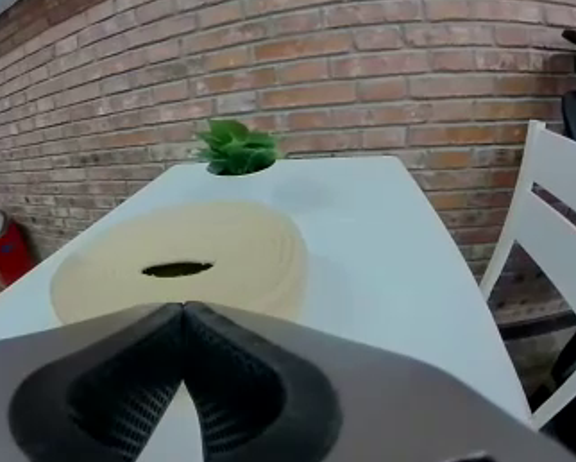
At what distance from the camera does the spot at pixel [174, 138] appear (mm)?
711
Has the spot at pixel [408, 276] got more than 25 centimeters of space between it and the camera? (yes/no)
yes
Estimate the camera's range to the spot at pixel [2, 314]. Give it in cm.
23.4
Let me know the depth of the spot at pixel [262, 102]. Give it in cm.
65.2
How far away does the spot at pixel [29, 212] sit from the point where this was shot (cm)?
94.9
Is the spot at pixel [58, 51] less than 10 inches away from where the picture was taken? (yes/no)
no
